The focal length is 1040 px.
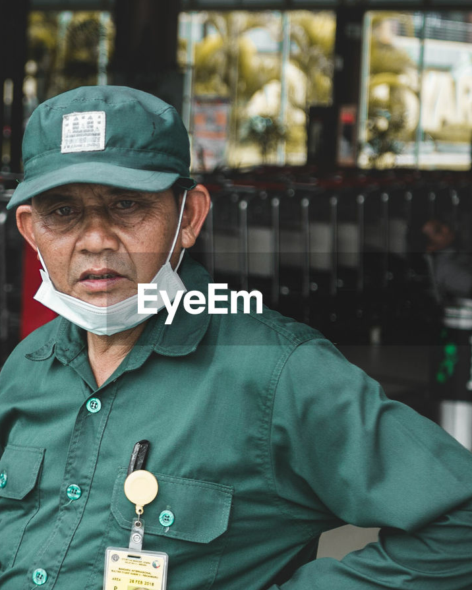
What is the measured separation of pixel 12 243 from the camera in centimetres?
710

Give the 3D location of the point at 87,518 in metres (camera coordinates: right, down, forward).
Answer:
(-0.20, 0.30, 1.42)

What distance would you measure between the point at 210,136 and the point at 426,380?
1435 cm

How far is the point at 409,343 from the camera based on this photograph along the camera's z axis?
8838 millimetres

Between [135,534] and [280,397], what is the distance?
0.88 feet

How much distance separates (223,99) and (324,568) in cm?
2043

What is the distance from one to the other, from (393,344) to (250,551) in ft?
26.3

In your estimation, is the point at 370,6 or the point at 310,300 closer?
the point at 310,300

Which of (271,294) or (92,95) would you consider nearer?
(92,95)

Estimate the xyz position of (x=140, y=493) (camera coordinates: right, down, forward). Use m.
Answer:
(-0.13, 0.26, 1.37)

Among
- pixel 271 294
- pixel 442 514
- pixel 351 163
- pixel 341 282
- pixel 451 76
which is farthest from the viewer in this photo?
pixel 451 76

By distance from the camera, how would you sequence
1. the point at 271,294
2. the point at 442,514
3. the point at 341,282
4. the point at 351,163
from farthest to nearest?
the point at 351,163 → the point at 341,282 → the point at 271,294 → the point at 442,514

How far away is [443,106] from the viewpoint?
23667mm

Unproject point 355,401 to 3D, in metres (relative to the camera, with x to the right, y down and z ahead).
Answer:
(0.15, 0.13, 1.31)

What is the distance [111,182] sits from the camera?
4.44ft

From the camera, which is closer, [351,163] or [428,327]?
[428,327]

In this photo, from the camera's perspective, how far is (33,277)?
5458 millimetres

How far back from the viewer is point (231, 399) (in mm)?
1374

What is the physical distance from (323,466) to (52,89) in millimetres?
18790

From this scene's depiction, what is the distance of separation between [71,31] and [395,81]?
911cm

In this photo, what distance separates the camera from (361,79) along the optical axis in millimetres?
21139

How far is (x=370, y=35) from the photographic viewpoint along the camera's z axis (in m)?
22.6

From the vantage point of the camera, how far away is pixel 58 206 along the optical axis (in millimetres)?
1468
